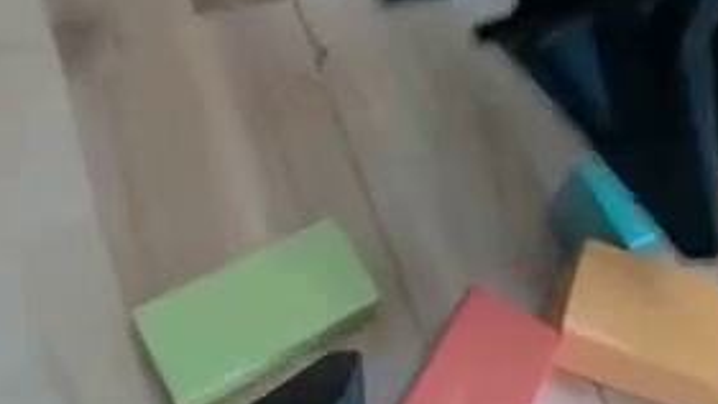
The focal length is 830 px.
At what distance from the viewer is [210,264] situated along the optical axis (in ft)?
0.811

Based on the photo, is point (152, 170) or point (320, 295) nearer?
point (320, 295)

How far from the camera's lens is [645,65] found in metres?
0.181

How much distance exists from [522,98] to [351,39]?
61 millimetres

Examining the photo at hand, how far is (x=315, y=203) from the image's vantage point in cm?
25.8

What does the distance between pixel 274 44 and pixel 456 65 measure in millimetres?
60

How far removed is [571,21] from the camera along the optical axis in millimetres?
173

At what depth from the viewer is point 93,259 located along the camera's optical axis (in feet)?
0.809

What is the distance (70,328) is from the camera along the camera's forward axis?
237mm

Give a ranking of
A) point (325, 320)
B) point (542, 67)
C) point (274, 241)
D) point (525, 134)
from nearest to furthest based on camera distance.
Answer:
point (542, 67), point (325, 320), point (274, 241), point (525, 134)

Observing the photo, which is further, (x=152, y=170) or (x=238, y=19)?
(x=238, y=19)

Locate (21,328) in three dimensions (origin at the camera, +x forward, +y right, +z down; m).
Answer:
(0.237, -0.089, 0.035)

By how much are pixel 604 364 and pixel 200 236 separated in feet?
0.399

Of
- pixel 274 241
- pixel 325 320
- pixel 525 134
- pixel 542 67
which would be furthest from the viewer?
pixel 525 134

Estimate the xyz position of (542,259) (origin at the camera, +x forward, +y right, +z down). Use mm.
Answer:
(253, 57, 18)

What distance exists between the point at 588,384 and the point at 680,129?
0.089m

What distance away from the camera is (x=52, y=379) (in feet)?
0.759

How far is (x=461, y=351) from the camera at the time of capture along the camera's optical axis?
0.209 meters

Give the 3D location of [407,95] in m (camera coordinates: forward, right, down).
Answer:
(0.276, 0.017, -0.035)

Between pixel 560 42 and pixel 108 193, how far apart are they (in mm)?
141

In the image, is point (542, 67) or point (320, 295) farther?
point (320, 295)

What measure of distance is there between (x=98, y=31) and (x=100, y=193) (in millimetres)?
57

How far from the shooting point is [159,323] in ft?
0.734
